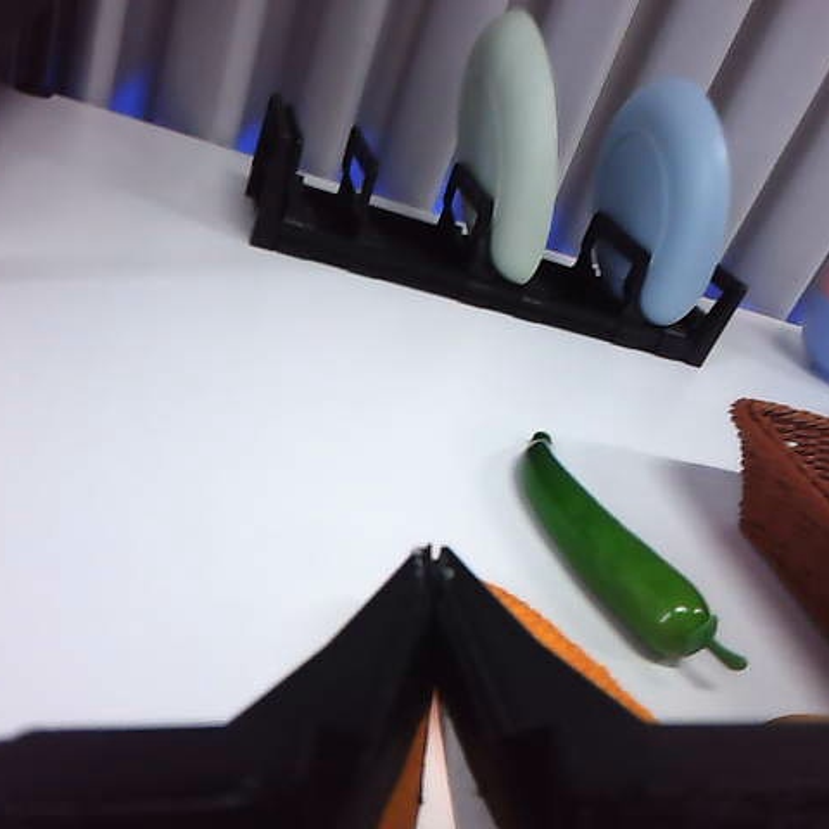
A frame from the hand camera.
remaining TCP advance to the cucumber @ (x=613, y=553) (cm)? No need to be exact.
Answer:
19
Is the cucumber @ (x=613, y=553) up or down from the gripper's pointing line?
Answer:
down
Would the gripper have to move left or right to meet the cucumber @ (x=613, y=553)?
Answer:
right
